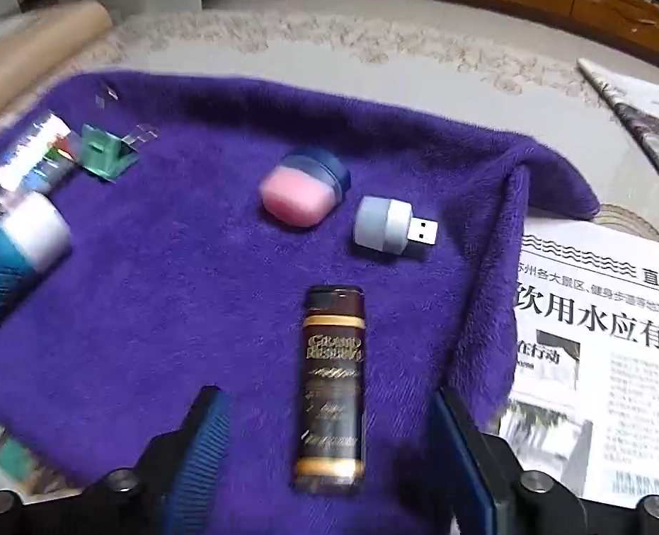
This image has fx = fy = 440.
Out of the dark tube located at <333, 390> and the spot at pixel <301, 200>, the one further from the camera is the spot at pixel <301, 200>.
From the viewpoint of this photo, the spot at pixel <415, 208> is 21 cm away.
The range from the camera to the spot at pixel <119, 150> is 23 cm.
